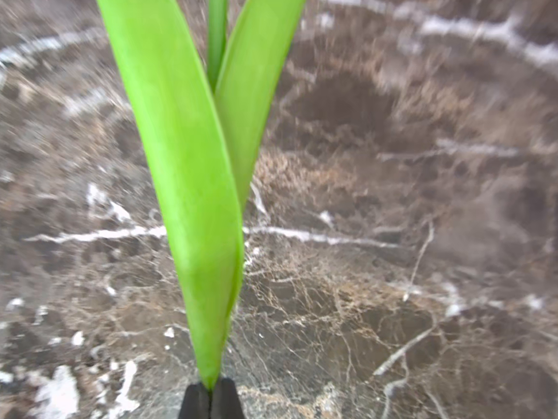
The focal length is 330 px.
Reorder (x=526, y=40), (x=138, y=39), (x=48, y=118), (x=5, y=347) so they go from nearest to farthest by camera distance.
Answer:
(x=138, y=39)
(x=5, y=347)
(x=48, y=118)
(x=526, y=40)

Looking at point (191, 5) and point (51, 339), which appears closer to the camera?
point (51, 339)

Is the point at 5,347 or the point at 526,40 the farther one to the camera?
the point at 526,40

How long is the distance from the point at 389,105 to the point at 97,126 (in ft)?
0.740

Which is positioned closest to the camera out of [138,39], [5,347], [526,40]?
[138,39]

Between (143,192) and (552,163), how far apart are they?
0.892 ft

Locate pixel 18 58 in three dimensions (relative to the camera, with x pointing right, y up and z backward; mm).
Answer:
(-241, 133, -258)

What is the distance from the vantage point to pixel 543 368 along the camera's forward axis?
0.227 m

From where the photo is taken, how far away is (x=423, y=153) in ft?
0.826

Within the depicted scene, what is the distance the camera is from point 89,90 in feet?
0.832

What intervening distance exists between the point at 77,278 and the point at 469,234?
0.894 feet

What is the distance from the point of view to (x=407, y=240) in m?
0.239

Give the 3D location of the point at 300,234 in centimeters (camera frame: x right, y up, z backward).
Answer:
(1.2, -1.6, -23.6)

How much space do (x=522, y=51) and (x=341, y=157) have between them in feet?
0.446

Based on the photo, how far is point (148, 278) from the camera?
22.4 centimetres

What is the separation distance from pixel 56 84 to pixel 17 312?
0.185 metres

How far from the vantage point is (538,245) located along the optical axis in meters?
0.242

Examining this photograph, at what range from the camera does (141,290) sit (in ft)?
0.728

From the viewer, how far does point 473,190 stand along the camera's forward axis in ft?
0.812

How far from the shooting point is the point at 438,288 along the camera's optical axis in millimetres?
233

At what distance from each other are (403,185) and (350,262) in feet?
0.200

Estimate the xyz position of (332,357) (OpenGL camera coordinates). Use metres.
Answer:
(0.031, -0.088, -0.221)
